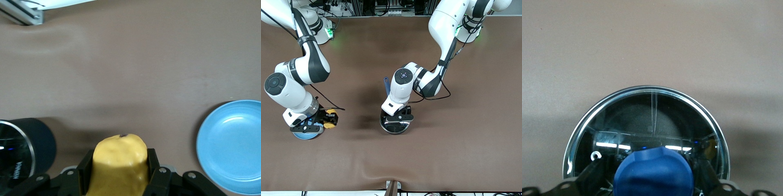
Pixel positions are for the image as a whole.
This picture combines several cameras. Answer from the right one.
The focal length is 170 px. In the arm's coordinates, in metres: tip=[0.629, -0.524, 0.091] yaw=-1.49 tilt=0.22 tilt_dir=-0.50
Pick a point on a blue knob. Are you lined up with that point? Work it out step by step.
Blue knob: pixel (651, 179)
Where the gripper would land: (651, 169)
Offset right in the picture ≈ -0.002 m
Offset up in the picture ≈ 0.005 m (measured parallel to the ground, though from here the point appears below the landing spot)
Picture right, in the arm's axes = (cos(yaw), sin(yaw)) = (cos(-1.49), sin(-1.49)) = (0.081, -0.997)
Picture up, in the arm's axes = (-sin(yaw), cos(yaw)) = (0.997, 0.081)
Move = offset right · picture right + offset up · picture up = -0.002 · (0.081, -0.997) + 0.005 · (0.997, 0.081) = (0.005, 0.002) m
Goal = tip + move = (0.629, -0.524) + (0.005, 0.002) = (0.634, -0.522) m
Length of the move = √(0.005² + 0.002²) = 0.005 m
Lined up (within 0.02 m)? 0.005 < 0.02, so yes
